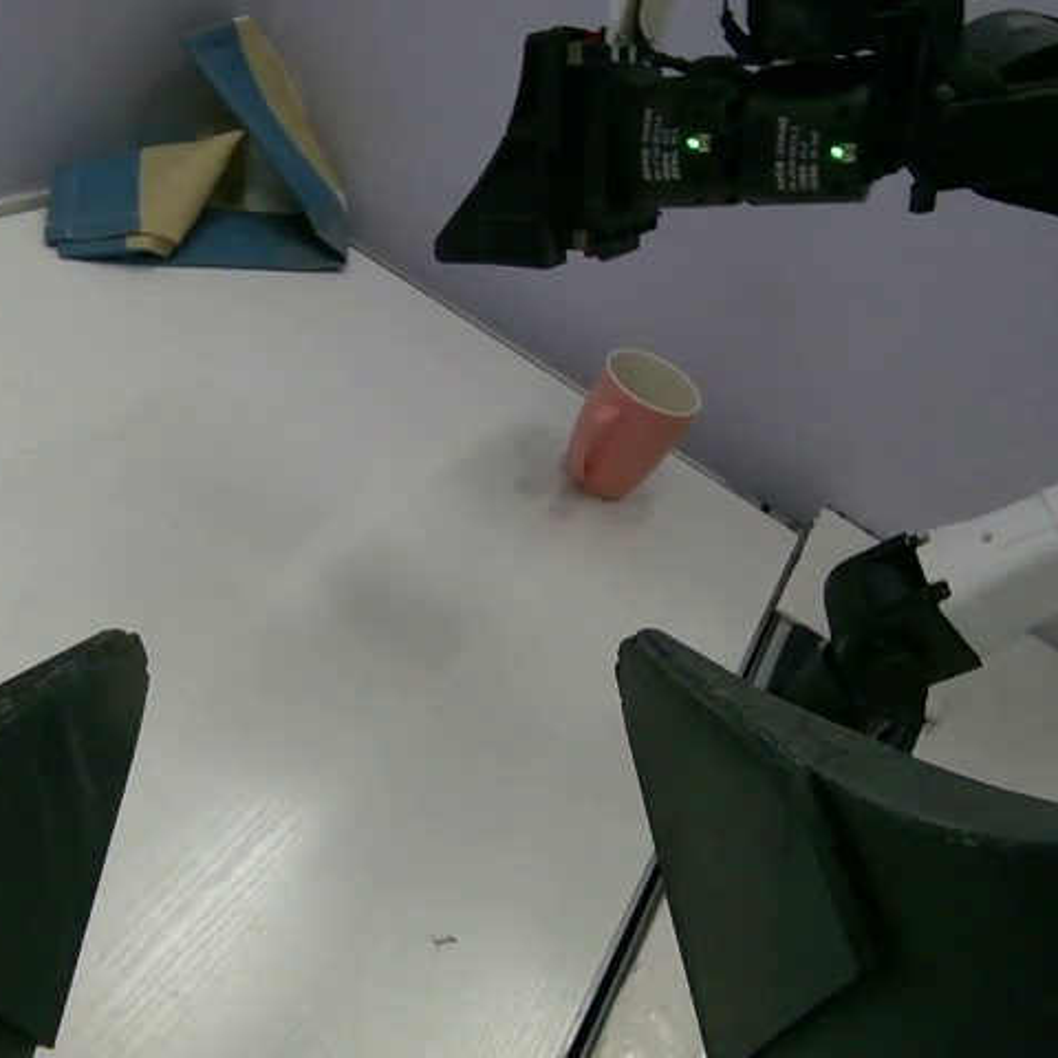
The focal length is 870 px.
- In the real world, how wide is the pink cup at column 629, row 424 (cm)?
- 7.9 centimetres
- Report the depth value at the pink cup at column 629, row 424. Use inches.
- 25.9 inches
